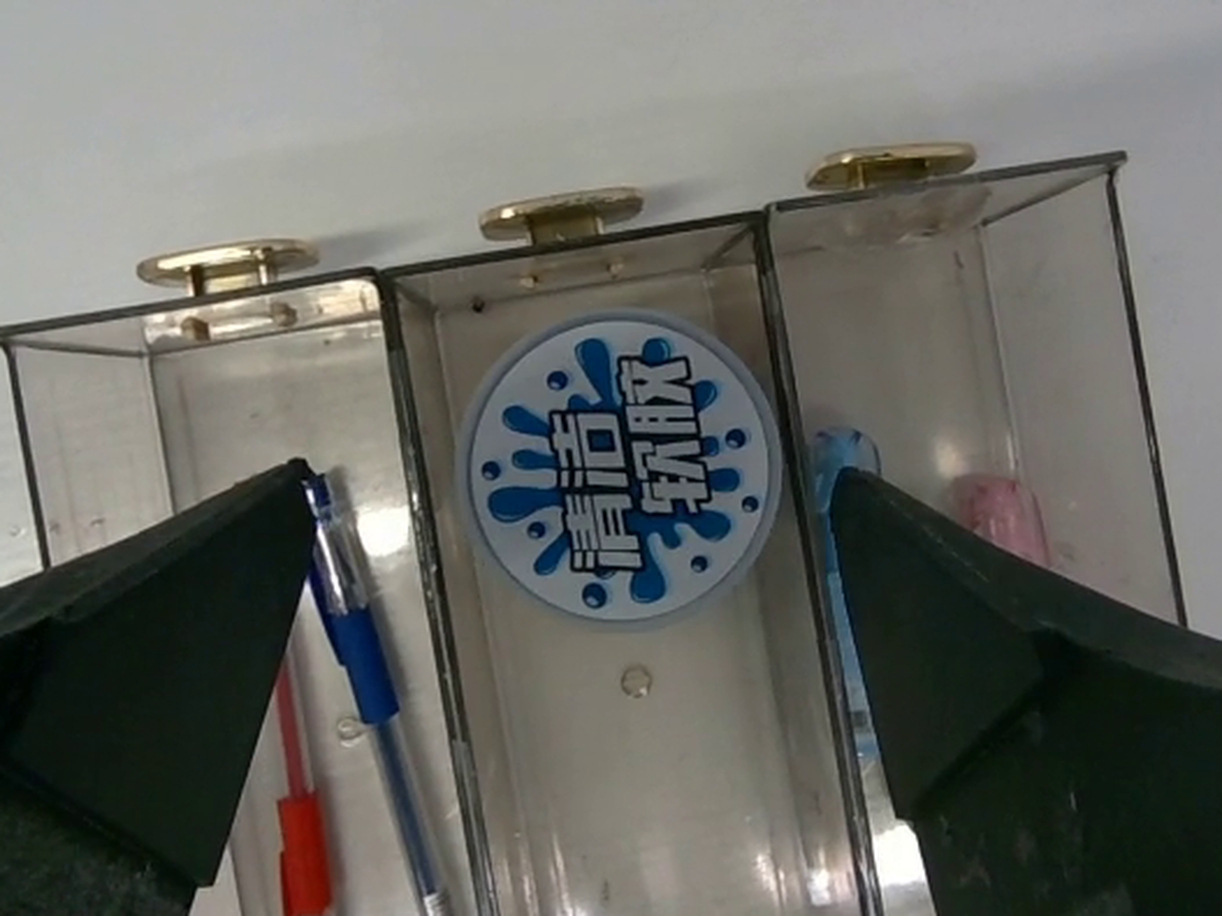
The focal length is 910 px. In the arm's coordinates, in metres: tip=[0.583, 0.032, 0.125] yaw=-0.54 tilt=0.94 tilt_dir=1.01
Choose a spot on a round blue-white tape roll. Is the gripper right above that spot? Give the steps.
Round blue-white tape roll: at (617, 455)
Where the gripper would land: (571, 482)
Gap right in the picture ≈ 0.009 m
Gap up in the picture ≈ 0.005 m
Picture right, in the arm's axes = (cos(yaw), sin(yaw)) = (cos(-0.54), sin(-0.54)) = (0.858, -0.514)
Picture up, in the arm's axes = (-sin(yaw), cos(yaw)) = (0.514, 0.858)
Move = gap right × picture right + gap up × picture up = 0.009 × (0.858, -0.514) + 0.005 × (0.514, 0.858) = (0.010, 0.000) m
New position = tip + move = (0.583, 0.032) + (0.010, 0.000) = (0.593, 0.032) m
Length of the move = √(0.010² + 0.000²) = 0.010 m
Lined up (within 0.02 m)? 0.010 < 0.02, so yes
